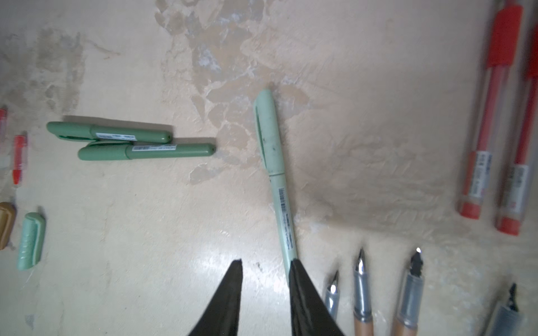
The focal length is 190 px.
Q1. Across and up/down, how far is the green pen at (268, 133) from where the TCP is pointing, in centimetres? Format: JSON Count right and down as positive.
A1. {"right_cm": 0.3, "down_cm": -4.5}

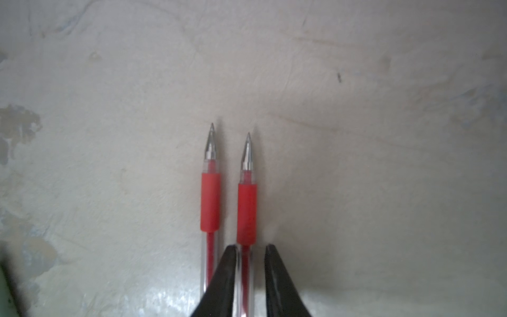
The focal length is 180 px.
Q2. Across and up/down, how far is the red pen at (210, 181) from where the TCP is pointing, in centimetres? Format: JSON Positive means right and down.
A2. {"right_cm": -2.0, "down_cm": -3.3}

